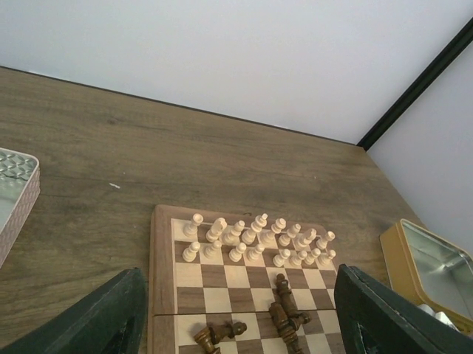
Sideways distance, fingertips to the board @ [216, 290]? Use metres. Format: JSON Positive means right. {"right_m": -0.027}
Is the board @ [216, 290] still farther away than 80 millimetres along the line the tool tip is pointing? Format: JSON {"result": true}
